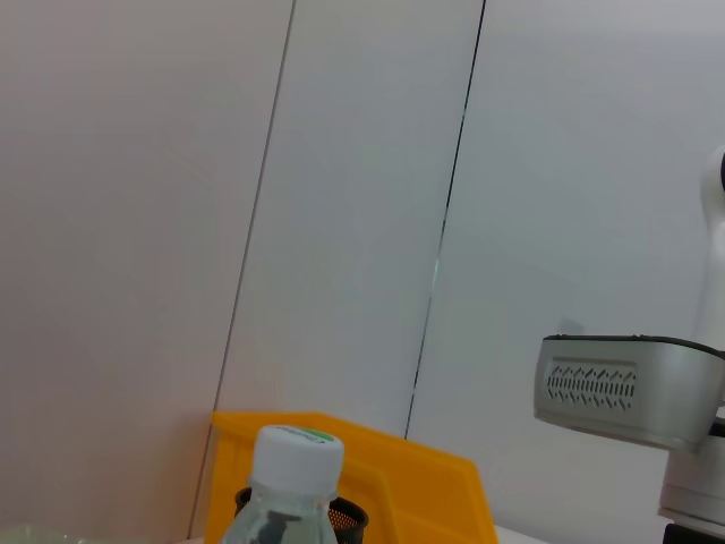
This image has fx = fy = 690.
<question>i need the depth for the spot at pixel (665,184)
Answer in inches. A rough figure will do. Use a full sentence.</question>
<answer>Seen from the camera, the spot at pixel (665,184) lies at a depth of 34 inches.</answer>
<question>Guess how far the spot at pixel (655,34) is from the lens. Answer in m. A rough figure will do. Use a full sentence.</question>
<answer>The depth of the spot at pixel (655,34) is 0.89 metres.</answer>
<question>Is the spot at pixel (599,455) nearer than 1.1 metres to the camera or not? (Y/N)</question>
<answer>Y</answer>
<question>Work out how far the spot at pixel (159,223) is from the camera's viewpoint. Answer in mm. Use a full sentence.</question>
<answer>The spot at pixel (159,223) has a depth from the camera of 528 millimetres.</answer>
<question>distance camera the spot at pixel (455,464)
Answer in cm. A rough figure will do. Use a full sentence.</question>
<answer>Measured from the camera, the spot at pixel (455,464) is 58 centimetres away.</answer>
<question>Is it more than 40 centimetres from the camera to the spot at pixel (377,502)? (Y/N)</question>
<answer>Y</answer>
